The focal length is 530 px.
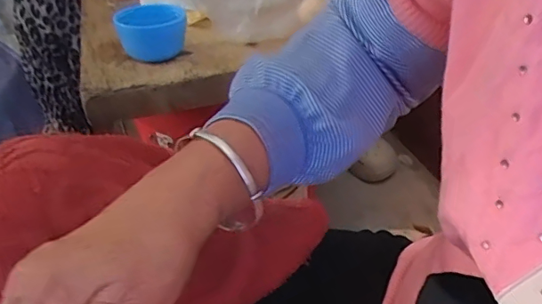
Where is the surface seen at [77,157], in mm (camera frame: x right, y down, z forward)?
(-126, 4, 346)

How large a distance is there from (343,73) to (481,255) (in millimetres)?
157

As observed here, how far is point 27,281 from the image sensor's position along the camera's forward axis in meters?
0.22

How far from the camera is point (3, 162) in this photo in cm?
33.2

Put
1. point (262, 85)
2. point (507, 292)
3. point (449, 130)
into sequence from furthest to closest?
point (262, 85) → point (449, 130) → point (507, 292)

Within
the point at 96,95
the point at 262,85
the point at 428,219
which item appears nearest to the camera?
the point at 262,85

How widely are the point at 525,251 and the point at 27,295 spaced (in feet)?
0.66

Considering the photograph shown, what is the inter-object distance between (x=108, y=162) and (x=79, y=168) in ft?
0.07

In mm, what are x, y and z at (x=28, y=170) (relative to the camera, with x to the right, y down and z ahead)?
(-150, 11, 327)

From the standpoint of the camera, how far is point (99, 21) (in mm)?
708

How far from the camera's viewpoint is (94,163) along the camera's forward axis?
1.145ft

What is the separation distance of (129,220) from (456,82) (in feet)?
0.54

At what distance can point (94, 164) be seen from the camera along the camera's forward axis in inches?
13.71

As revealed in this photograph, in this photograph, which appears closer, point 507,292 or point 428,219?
point 507,292

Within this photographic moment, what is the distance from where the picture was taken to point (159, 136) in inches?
27.26

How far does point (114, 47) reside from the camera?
25.21 inches

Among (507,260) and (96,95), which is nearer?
(507,260)

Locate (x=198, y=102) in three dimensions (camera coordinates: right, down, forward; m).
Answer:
(-0.080, -0.055, 0.583)

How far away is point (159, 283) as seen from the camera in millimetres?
235

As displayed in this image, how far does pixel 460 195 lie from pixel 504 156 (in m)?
0.03

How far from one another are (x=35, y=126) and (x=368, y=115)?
92.6cm

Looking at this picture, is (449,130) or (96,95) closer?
(449,130)

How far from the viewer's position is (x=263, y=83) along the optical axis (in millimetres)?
325
